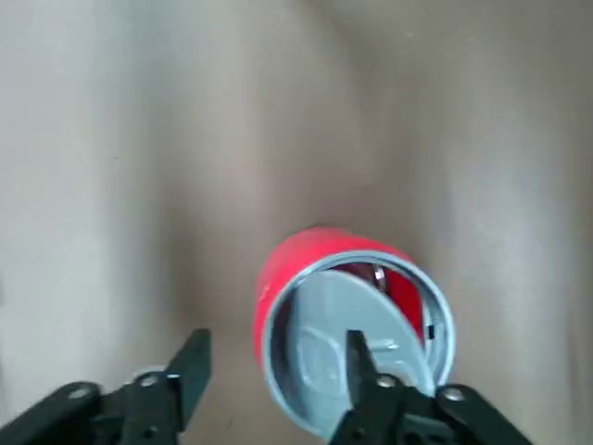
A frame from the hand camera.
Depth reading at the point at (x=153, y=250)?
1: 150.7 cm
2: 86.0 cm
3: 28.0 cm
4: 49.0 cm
4

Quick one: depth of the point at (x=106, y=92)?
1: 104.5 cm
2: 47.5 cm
2

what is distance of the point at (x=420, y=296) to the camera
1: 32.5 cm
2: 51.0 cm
1

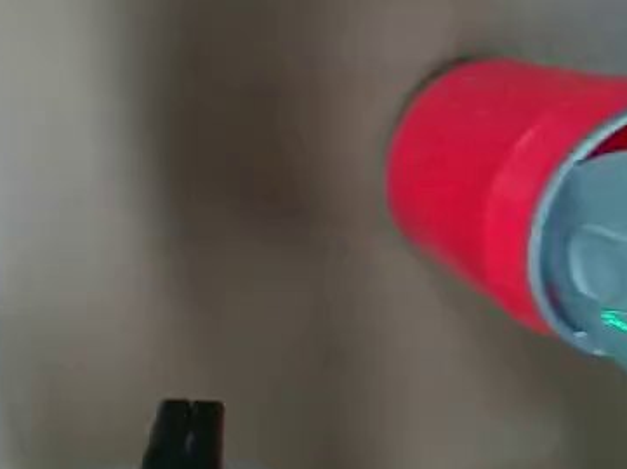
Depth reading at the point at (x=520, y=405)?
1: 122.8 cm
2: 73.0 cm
2

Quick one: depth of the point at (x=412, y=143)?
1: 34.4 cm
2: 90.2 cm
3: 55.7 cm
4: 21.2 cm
3

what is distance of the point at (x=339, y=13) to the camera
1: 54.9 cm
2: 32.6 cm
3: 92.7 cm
1

